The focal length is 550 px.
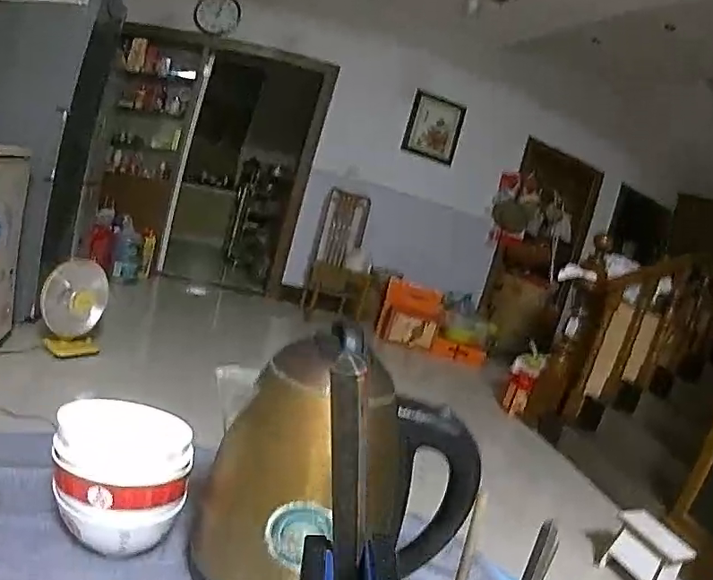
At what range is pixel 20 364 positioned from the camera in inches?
80.22

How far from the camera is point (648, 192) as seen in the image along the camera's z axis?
5276 mm

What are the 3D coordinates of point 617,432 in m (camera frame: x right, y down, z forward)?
(1.452, 0.724, 2.726)

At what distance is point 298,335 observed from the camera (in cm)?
366.6

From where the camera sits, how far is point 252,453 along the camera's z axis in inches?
14.24

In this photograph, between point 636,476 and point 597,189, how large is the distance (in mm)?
3547

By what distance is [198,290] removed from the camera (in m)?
4.210

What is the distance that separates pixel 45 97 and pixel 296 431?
2604mm

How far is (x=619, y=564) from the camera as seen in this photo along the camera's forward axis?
5.669ft

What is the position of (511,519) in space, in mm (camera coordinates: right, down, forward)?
(603, 849, 1903)

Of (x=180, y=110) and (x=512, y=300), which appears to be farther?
(x=512, y=300)

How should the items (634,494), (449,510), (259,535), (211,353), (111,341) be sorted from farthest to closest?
(211,353)
(111,341)
(634,494)
(449,510)
(259,535)

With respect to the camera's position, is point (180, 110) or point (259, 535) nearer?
point (259, 535)

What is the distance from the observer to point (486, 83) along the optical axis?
4685 mm

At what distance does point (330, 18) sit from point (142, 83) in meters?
1.621

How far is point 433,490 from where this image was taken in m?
1.994

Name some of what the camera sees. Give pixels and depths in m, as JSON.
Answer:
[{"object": "wooden staircase", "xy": [654, 306], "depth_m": 3.039}]

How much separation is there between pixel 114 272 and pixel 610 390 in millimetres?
3441
